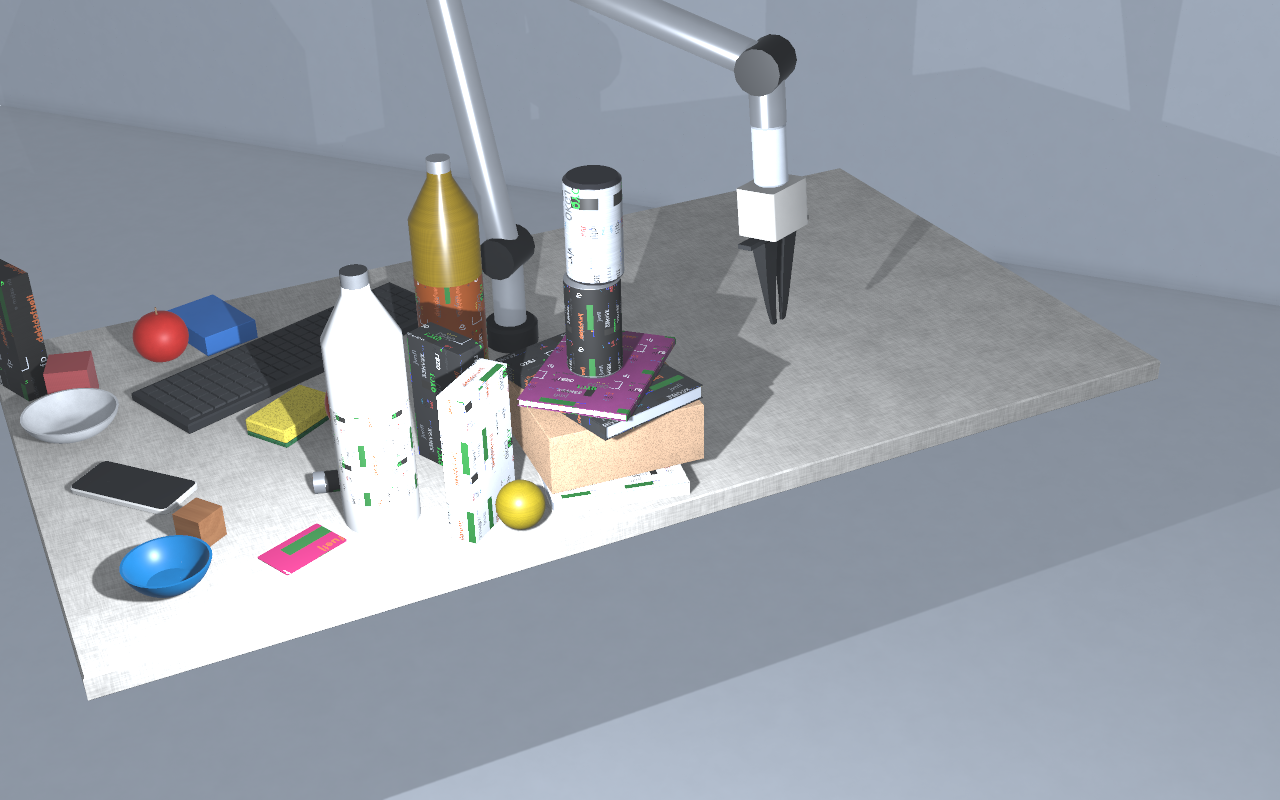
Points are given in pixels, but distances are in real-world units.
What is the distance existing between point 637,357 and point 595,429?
142 mm

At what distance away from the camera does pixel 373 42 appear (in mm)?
5122

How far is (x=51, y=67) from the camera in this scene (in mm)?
5750

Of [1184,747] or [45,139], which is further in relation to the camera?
[45,139]

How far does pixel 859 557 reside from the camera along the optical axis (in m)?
3.344

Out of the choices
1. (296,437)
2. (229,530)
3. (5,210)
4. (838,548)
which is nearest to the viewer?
(229,530)

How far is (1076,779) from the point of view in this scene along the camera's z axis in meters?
2.763

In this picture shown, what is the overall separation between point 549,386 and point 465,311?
9.26 inches

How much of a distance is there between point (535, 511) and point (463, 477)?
9.3cm

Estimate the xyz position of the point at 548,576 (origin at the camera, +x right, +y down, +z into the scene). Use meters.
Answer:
(-0.191, 0.368, 3.308)

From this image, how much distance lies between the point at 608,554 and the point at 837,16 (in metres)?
1.867

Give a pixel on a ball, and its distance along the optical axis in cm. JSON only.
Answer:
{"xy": [520, 504], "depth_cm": 176.6}

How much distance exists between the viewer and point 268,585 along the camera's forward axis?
5.641 ft

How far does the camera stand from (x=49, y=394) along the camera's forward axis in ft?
6.676

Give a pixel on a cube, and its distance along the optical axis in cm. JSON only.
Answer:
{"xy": [200, 521], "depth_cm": 176.0}

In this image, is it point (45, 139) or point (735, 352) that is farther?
point (45, 139)

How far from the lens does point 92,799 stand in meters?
2.769

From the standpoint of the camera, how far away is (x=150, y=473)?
6.251 ft

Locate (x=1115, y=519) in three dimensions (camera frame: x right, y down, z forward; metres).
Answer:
(1.032, 0.259, 3.446)
